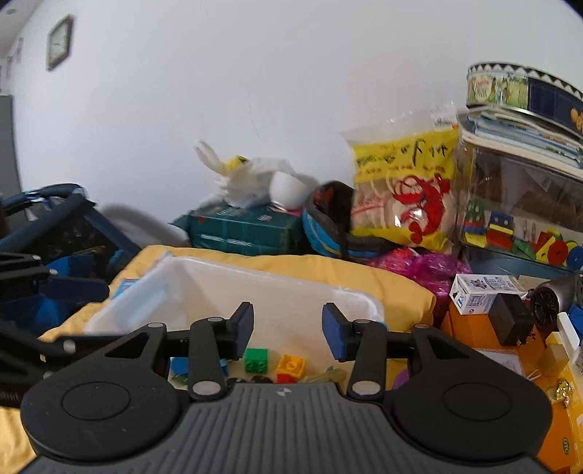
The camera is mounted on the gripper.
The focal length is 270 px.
From the viewpoint of this photo, the yellow cushion located at (328,270) is 47.4 centimetres away.
As far as I can tell, the green tissue pack located at (244,230) is 60.0 centimetres from the camera.
The distance of the white plastic bin located at (233,288) from the yellow cushion located at (328,270) is about 19.7 centimetres.
The blue pouch located at (328,237) and the orange box located at (473,329) are 32.2 centimetres apart.
In the real scene, the white cup located at (288,190) and the green brick located at (256,360) are separated by 40.1 centimetres, point to point.
